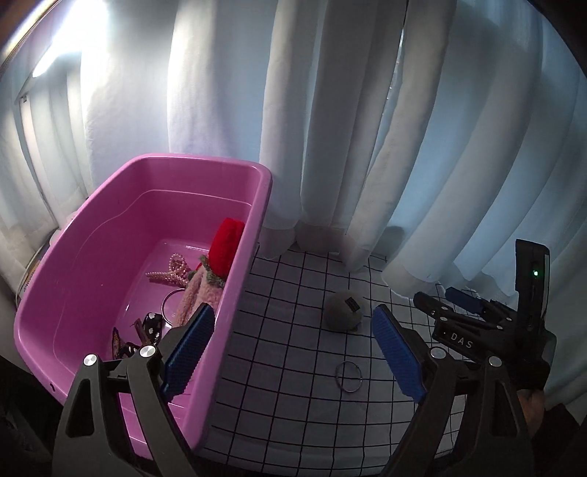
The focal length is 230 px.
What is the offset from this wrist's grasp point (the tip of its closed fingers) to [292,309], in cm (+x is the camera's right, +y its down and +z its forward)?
(0.0, 7.1, 24.1)

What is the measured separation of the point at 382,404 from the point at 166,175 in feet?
1.68

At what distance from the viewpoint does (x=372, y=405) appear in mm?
270

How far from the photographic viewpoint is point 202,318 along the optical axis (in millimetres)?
97

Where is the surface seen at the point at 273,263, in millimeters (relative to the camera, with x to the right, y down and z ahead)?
(-37, 32, 431)

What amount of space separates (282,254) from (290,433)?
324mm

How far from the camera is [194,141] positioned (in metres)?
0.30

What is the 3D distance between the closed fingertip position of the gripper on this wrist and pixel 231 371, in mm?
227

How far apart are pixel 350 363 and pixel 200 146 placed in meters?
0.42

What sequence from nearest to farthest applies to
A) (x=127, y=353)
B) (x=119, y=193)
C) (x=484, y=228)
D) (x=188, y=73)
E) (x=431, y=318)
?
(x=188, y=73) < (x=127, y=353) < (x=119, y=193) < (x=484, y=228) < (x=431, y=318)

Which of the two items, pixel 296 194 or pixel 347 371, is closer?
pixel 347 371

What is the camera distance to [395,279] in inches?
16.07

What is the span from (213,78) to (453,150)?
0.39m

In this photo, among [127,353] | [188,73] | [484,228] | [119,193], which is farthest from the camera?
[484,228]

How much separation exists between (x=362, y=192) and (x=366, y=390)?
317 mm

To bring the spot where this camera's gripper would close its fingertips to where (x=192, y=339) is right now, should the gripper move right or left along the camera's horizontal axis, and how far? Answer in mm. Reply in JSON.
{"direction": "left", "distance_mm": 43}

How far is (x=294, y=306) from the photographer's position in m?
0.37

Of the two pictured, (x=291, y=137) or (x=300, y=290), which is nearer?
(x=291, y=137)

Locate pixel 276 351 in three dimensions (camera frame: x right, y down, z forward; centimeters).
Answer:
(-2.4, 15.9, 31.6)

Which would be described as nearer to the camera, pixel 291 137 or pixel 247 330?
pixel 291 137

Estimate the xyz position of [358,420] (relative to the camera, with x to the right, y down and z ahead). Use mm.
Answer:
(98, 258, 251)

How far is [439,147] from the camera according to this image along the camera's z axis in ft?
0.97

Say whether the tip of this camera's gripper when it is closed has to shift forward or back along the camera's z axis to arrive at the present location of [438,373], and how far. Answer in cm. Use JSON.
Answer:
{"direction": "back", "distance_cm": 7.3}

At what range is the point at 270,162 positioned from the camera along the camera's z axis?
0.31 metres

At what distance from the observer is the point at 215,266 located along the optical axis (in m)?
0.24

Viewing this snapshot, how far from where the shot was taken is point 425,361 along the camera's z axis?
6.7cm

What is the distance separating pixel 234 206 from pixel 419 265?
336 mm
